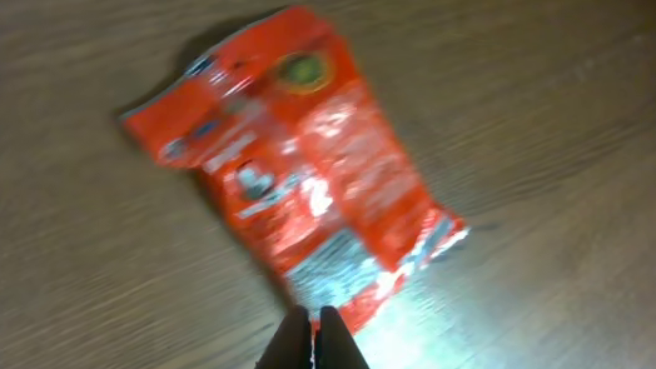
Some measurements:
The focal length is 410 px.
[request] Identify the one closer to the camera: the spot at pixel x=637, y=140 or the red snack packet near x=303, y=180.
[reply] red snack packet near x=303, y=180
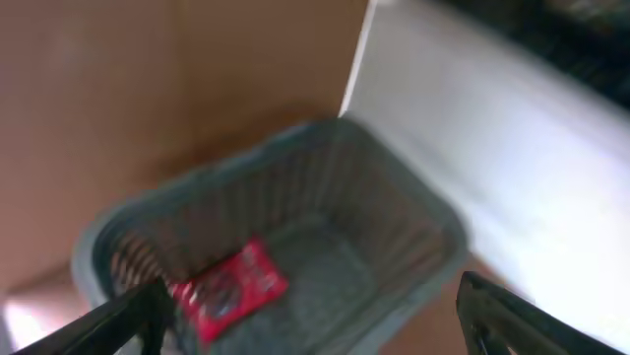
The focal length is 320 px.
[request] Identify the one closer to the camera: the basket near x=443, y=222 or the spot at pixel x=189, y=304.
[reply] basket near x=443, y=222
